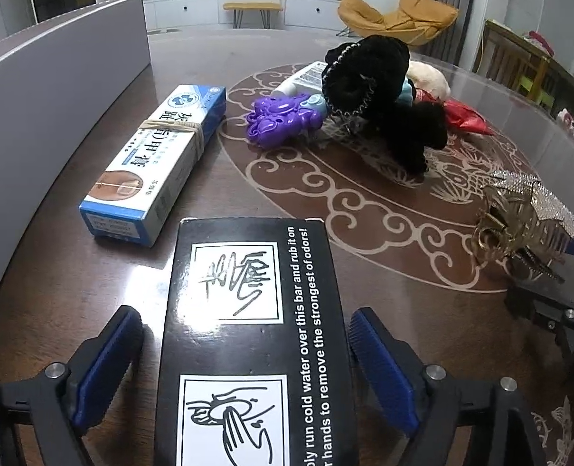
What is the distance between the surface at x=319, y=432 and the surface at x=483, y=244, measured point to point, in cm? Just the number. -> 14.8
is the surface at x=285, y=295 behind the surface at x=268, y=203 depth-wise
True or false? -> False.
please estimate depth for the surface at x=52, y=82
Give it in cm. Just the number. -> 13.1
